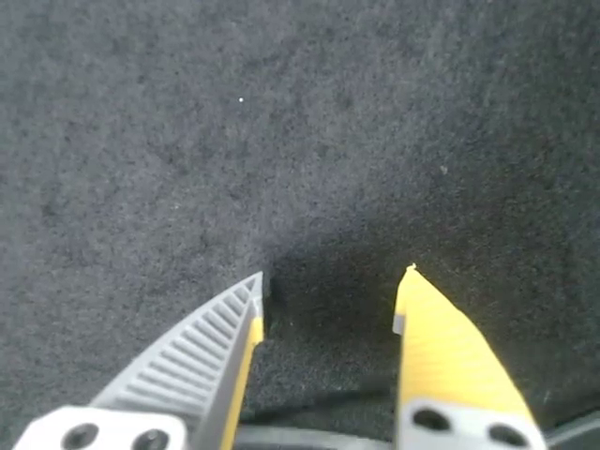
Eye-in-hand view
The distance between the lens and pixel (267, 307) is 5 in.
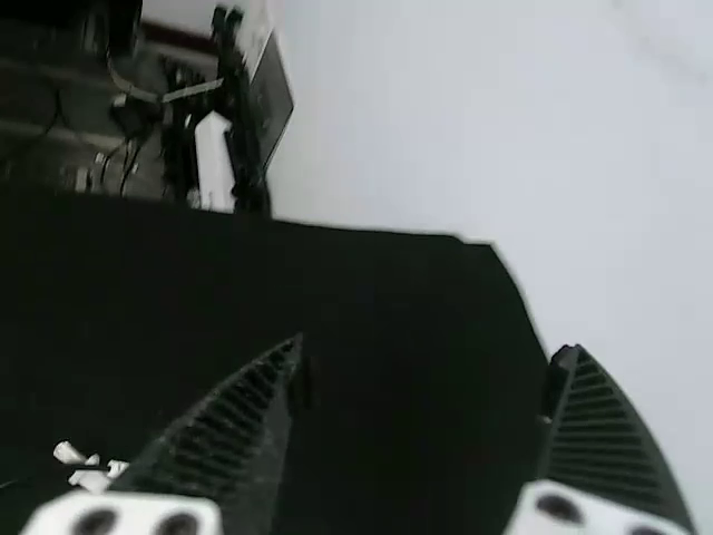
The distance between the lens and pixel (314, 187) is 21 in.
